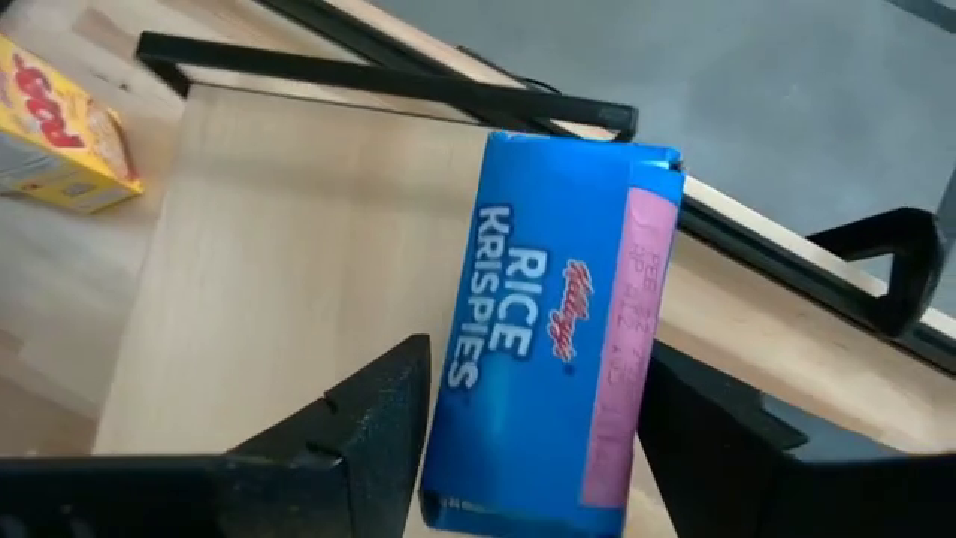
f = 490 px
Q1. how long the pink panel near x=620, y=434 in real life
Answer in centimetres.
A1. Around 5.2 cm.

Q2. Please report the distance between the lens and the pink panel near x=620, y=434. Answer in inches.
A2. Around 3.1 in.

